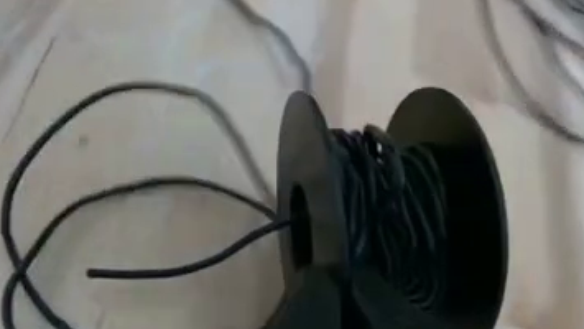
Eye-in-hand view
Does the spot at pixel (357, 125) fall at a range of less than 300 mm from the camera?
yes
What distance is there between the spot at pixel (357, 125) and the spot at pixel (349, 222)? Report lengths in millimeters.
94 mm
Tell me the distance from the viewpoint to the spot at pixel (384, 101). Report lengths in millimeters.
218 mm
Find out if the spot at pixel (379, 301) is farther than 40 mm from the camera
yes
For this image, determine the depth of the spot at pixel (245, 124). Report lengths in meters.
0.189 m
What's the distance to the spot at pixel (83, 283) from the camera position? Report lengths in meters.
0.142 m
